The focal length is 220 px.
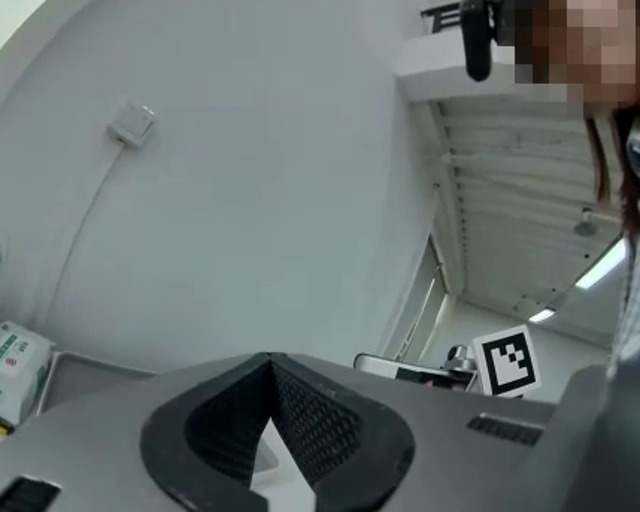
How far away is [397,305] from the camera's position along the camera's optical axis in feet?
6.167

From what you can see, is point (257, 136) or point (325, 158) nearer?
point (257, 136)

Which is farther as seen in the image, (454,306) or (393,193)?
(454,306)

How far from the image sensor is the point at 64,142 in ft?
0.773

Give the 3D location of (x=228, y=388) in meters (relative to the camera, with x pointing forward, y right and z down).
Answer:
(0.068, -0.030, 0.047)

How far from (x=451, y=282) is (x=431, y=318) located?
79.7 centimetres

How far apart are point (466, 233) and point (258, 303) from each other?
3.291m

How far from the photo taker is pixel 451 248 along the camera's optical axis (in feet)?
10.633

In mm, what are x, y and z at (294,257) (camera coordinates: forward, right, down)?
(821, -91, 6)

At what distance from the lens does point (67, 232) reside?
0.283 m

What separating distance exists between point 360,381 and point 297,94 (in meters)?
0.826

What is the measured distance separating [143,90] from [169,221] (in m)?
0.325

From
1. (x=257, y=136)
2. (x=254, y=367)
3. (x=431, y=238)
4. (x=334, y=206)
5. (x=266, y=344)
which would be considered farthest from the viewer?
(x=431, y=238)

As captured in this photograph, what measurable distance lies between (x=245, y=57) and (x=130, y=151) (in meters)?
0.426

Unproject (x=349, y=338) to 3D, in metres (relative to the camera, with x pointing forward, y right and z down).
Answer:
(1.355, 0.191, 0.494)

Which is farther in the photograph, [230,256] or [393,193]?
[393,193]

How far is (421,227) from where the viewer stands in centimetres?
190.5

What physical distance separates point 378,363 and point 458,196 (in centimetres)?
271.1

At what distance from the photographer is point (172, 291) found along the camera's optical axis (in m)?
0.501

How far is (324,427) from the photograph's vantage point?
0.227 ft

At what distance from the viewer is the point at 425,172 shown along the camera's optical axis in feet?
5.729

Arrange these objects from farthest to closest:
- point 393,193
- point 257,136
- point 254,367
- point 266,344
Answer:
1. point 393,193
2. point 266,344
3. point 257,136
4. point 254,367

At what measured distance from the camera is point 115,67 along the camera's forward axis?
10.37 inches
